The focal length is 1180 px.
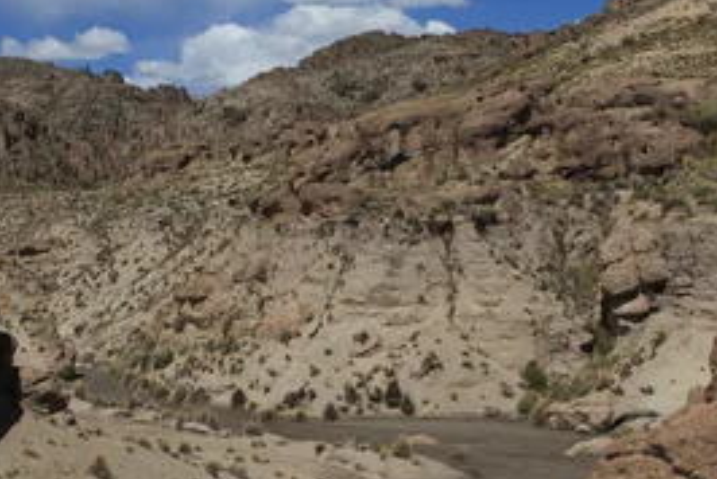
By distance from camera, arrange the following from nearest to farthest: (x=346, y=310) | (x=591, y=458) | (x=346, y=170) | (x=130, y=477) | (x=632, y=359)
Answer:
(x=130, y=477) < (x=591, y=458) < (x=632, y=359) < (x=346, y=310) < (x=346, y=170)

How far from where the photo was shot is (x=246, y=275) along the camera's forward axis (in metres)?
58.1

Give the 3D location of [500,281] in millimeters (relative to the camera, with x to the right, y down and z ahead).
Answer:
(6023, 1756, 51358)

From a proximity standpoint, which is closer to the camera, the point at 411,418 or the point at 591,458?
the point at 591,458

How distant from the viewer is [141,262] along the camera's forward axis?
2752 inches

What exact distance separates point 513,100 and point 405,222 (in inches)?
412

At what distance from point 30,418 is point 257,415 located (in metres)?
19.2

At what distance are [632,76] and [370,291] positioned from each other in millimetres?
18812

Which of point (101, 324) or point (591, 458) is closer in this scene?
point (591, 458)

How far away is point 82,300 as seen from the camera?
68568 mm

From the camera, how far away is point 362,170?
62733 millimetres

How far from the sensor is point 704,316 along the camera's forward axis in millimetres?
43462

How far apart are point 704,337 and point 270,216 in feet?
83.8

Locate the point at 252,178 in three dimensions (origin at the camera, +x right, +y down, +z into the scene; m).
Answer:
(-7.13, -4.06, 78.41)

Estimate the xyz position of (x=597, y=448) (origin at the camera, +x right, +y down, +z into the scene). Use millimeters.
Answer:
(7269, 6368, 37270)

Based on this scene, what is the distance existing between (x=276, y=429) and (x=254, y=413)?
3703 millimetres

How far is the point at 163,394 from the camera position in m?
51.1

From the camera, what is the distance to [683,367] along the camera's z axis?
1625 inches

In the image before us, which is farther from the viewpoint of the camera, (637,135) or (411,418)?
(637,135)

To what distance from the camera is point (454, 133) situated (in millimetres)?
61517

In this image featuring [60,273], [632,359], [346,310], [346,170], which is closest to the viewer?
[632,359]

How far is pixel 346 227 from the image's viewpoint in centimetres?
5641

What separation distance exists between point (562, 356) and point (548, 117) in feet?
51.3
